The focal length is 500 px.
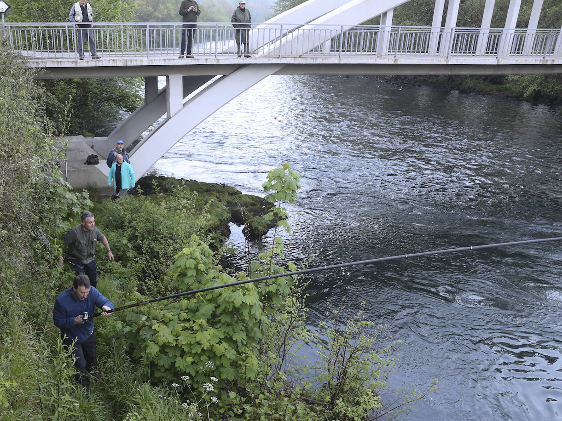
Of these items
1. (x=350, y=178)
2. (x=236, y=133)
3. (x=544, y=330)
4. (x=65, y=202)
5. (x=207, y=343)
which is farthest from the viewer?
(x=236, y=133)

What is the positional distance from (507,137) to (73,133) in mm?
17728

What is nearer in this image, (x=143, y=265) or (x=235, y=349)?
(x=235, y=349)

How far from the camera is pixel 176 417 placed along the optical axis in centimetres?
462

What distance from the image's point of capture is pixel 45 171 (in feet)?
21.1

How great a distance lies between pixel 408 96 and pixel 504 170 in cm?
1573

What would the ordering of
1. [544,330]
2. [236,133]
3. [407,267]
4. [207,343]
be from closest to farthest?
[207,343] → [544,330] → [407,267] → [236,133]

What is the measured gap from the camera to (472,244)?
11856 millimetres

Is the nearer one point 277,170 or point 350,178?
point 277,170

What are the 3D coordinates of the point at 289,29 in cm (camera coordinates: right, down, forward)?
(22, -467, 1288)

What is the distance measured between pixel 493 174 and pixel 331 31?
7.84 meters

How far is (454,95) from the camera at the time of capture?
107 ft

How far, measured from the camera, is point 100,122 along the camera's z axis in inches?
858

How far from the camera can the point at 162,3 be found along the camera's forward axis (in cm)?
7559

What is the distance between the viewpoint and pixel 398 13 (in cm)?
3727

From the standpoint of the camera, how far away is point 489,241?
1189 centimetres

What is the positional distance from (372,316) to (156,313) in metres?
4.62

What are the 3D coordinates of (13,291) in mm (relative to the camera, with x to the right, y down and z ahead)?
(-2574, 777, 4756)

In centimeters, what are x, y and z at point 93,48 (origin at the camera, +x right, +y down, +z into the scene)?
(-433, -375, 1146)

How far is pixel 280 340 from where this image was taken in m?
6.12

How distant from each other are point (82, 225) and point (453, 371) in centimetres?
569

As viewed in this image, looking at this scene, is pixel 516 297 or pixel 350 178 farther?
pixel 350 178

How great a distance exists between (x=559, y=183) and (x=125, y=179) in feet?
44.8
